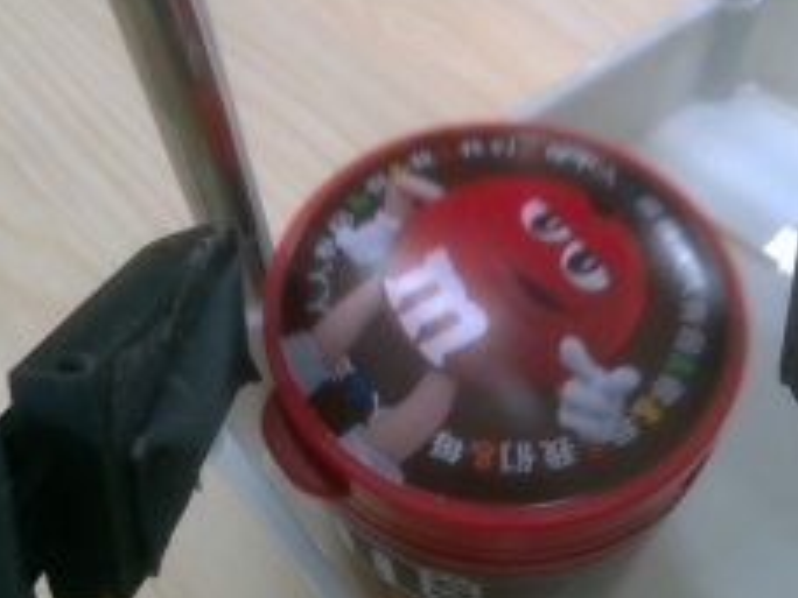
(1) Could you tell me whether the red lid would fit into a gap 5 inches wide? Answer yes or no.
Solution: yes
